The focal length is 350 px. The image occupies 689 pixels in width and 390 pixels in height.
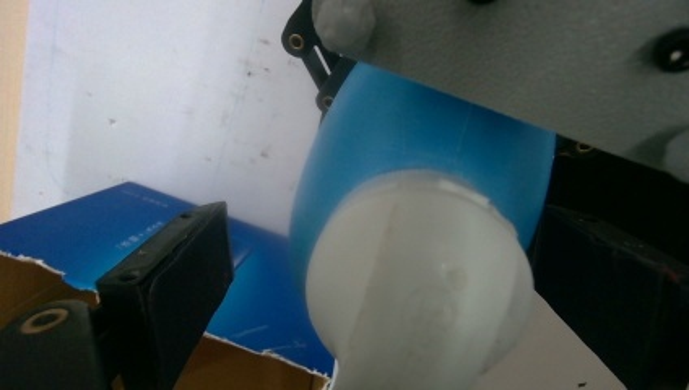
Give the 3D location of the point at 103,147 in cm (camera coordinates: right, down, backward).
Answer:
(-24.7, -5.0, -35.8)

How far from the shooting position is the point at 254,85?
1.083 feet

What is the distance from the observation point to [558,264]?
85mm

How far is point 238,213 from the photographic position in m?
0.370

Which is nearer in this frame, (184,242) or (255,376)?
(184,242)

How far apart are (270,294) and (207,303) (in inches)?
7.62

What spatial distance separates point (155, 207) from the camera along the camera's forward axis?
332mm

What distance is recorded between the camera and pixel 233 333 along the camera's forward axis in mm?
222

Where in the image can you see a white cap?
(418, 283)

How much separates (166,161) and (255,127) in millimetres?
102

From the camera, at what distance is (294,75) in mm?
325

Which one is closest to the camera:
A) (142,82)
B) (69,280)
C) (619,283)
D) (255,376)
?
(619,283)

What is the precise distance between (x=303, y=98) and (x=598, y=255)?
11.53 inches

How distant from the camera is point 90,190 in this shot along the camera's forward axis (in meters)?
0.374

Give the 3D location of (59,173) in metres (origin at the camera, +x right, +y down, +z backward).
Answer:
(-0.302, -0.024, -0.370)

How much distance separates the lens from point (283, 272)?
308 mm

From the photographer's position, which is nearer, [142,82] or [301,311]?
[301,311]
